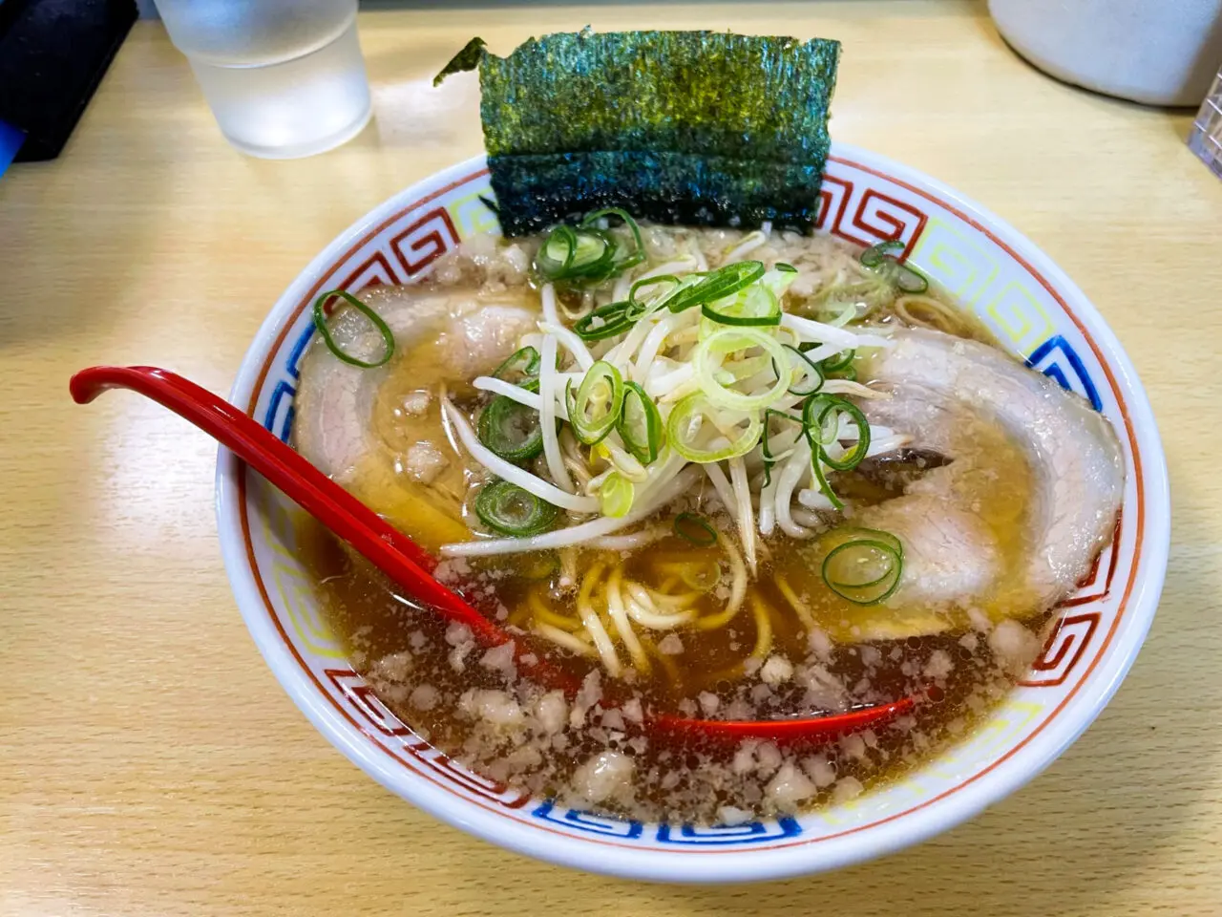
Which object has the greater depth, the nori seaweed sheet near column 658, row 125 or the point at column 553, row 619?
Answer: the nori seaweed sheet near column 658, row 125
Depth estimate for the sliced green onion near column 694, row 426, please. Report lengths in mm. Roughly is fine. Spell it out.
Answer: two hundred forty-eight millimetres
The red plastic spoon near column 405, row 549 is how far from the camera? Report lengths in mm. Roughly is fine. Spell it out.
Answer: two hundred forty-eight millimetres
